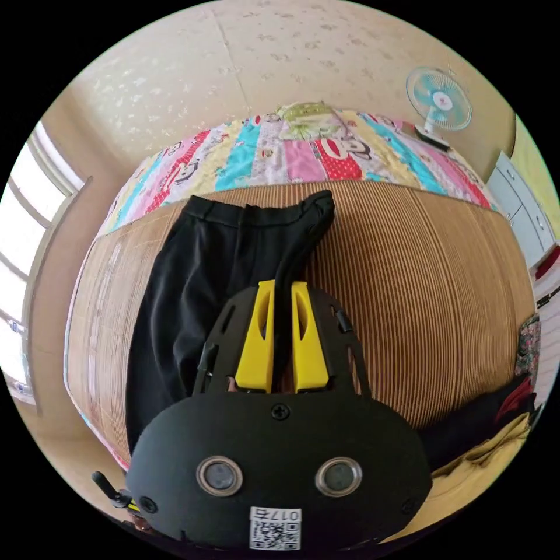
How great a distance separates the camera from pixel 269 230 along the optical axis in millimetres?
339

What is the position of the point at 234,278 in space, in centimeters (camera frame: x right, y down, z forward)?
(-8.9, -1.4, 31.2)

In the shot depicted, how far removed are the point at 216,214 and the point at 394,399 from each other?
55.6 centimetres

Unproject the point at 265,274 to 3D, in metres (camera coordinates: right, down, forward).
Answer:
(-0.026, -0.021, 0.305)

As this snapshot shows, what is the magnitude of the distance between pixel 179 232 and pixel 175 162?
771 millimetres

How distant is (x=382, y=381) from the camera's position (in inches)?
8.97

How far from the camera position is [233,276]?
0.31 meters

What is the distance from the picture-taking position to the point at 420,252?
29.8cm

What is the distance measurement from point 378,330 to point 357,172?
1.595 feet

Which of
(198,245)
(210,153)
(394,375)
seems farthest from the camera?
(210,153)

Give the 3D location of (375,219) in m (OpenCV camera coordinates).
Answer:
(0.241, -0.165, 0.347)

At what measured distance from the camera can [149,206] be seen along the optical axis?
0.55 m

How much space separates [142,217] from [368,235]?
2.822 feet

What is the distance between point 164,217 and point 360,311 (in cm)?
67.3

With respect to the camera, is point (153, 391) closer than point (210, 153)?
Yes

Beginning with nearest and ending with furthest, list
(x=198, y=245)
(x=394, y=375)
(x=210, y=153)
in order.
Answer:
(x=394, y=375) < (x=198, y=245) < (x=210, y=153)

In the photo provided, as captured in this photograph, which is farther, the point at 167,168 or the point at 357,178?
the point at 167,168

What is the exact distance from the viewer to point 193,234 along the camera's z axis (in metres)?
0.36

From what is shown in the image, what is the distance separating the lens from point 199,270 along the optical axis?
311 millimetres

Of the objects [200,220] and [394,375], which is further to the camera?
[200,220]

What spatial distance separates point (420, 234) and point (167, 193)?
0.93 meters

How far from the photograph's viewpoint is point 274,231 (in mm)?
335

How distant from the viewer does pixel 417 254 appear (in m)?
0.30
